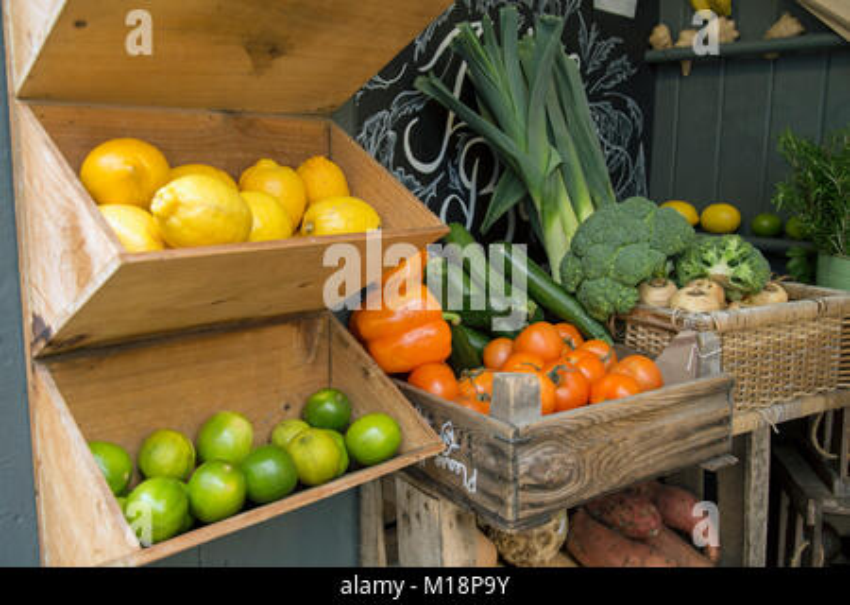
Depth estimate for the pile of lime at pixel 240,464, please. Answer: 1.10 m
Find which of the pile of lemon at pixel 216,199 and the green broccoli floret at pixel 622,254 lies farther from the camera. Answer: the green broccoli floret
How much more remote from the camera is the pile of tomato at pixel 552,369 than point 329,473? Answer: 0.17 m
